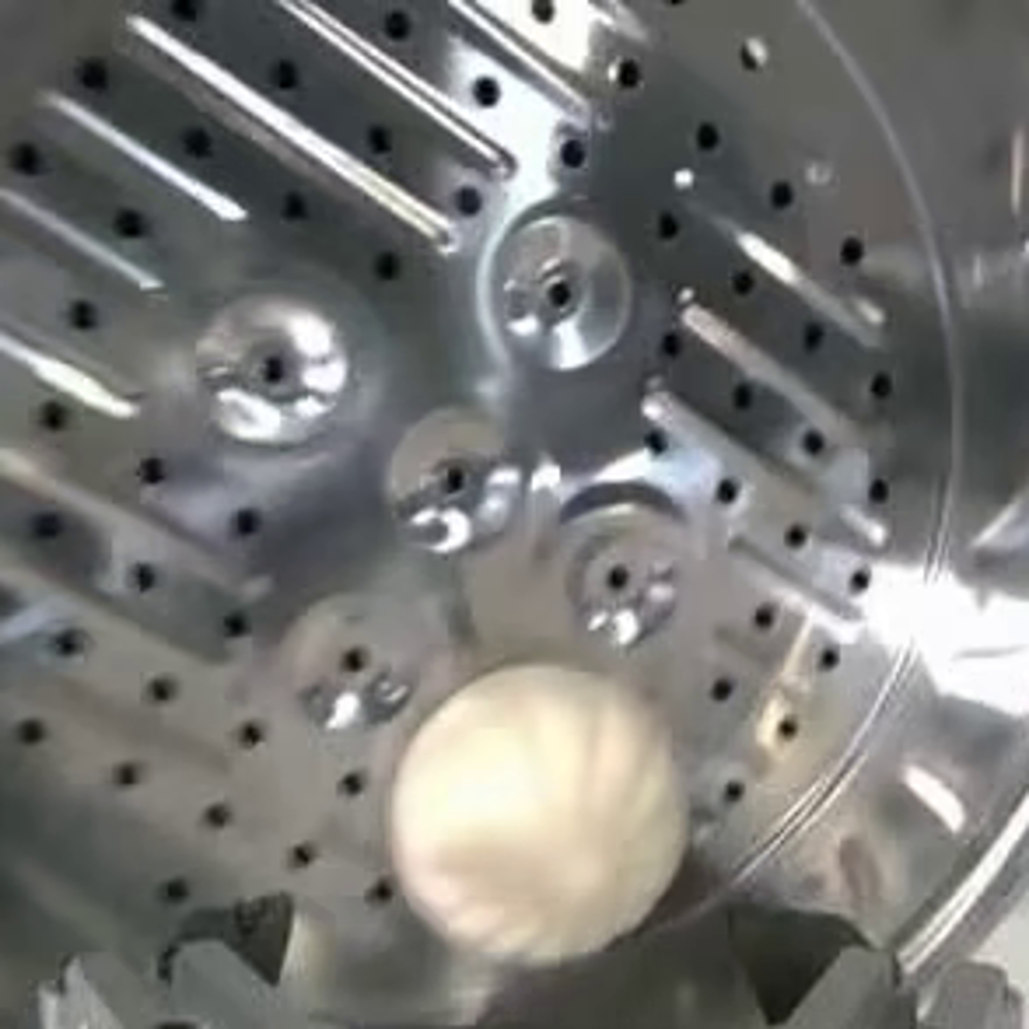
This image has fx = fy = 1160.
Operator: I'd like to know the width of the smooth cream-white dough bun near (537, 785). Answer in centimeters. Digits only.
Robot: 7.2
